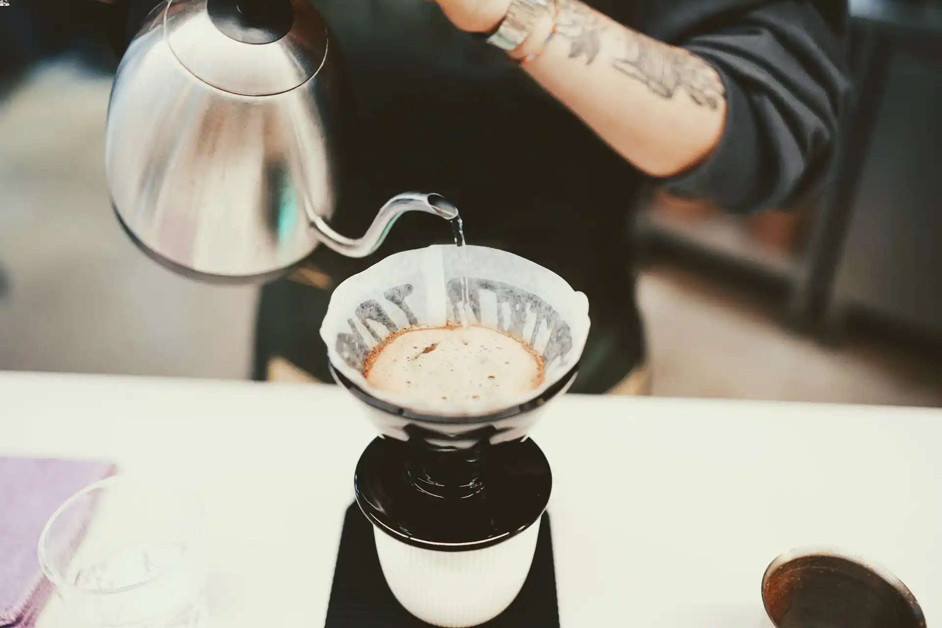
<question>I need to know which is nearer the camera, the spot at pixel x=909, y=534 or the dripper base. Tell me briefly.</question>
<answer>The dripper base.</answer>
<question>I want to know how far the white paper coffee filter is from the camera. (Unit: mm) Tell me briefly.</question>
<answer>Somewhere near 544 millimeters.</answer>
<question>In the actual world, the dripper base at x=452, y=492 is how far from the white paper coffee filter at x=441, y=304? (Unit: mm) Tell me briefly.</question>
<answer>Roughly 90 millimeters.</answer>
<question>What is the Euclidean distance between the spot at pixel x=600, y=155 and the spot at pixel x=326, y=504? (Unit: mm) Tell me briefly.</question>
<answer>approx 245 millimeters</answer>
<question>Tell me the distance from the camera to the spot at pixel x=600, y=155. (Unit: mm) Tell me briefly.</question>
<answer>About 632 millimeters from the camera.</answer>
